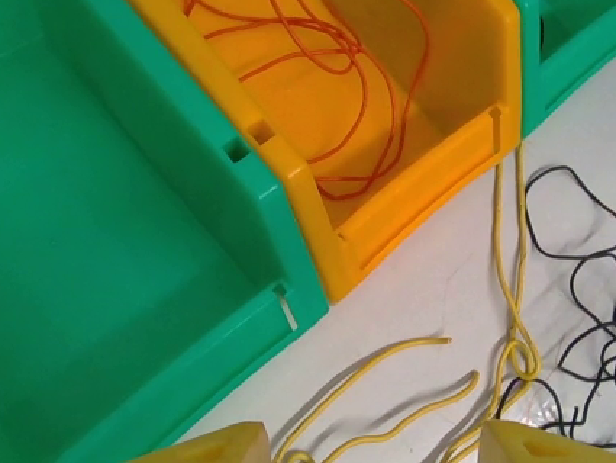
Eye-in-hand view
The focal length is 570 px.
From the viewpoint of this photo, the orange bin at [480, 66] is 24 cm away.
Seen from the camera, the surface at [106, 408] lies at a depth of 22 cm.
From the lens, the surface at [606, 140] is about 31 cm away.
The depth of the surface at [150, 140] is 22 cm.
